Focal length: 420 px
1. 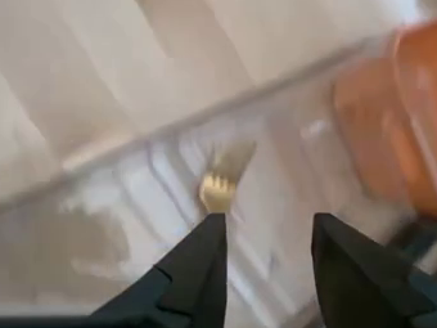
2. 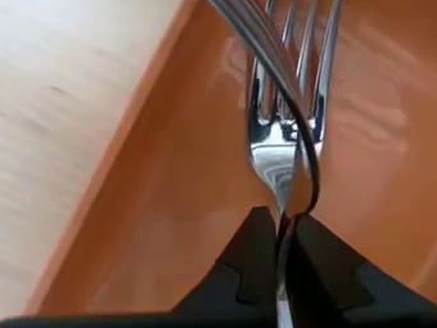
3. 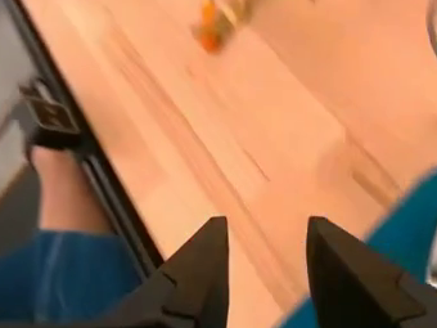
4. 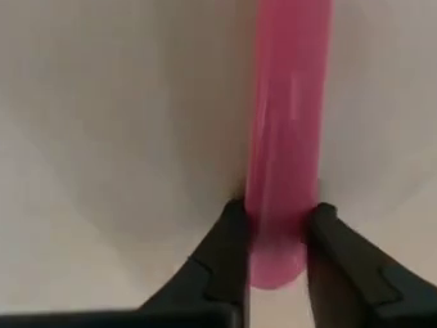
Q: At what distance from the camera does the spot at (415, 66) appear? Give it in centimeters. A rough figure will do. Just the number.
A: 9
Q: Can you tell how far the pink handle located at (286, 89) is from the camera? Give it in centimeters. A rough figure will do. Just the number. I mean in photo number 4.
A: 9
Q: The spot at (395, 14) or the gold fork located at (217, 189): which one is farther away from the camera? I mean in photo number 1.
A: spot at (395, 14)
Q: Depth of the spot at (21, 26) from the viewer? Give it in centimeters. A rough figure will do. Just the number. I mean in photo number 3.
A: 55
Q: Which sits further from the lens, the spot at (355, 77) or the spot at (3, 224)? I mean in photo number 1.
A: spot at (355, 77)
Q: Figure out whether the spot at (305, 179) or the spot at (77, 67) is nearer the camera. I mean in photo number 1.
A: spot at (77, 67)
